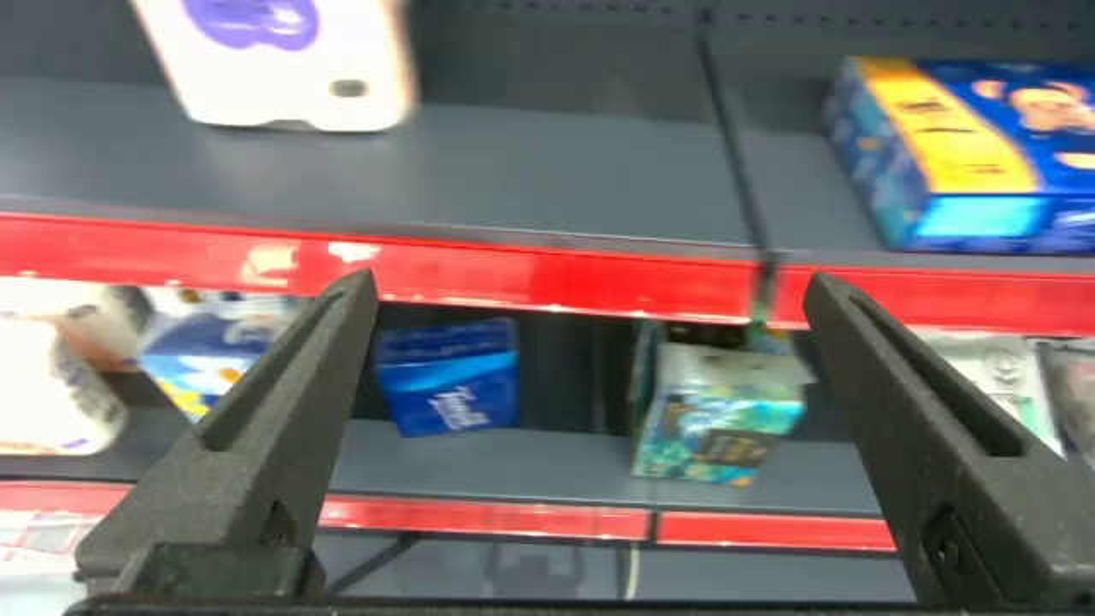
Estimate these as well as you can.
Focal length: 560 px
Between the roll pack at (x=283, y=59) and the blue tissue pack at (x=449, y=380), what's closest to the camera? Answer: The roll pack
Is the blue tissue pack at (x=449, y=380) more than 20 cm wide, edge to edge? Answer: No
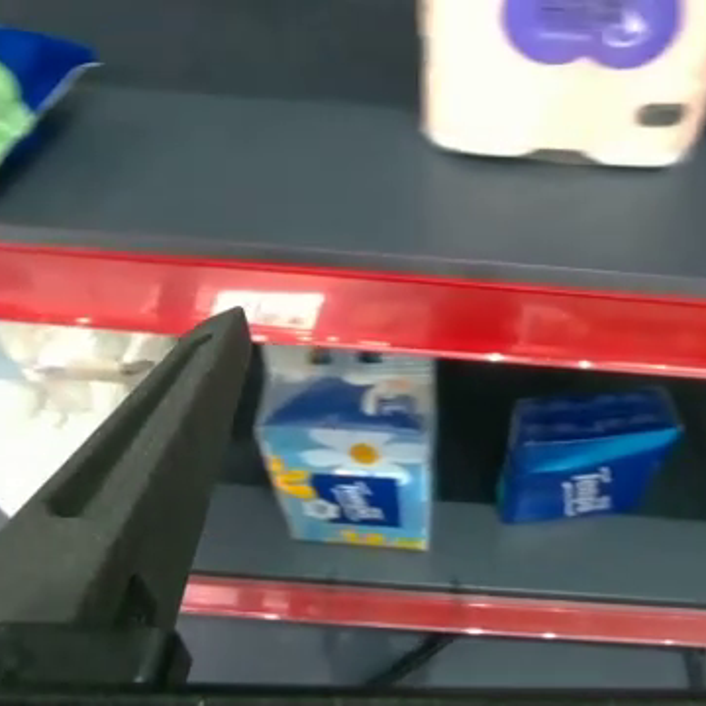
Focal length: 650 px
Is the blue box at (x=583, y=461) more than 40 cm wide, edge to edge? Answer: No
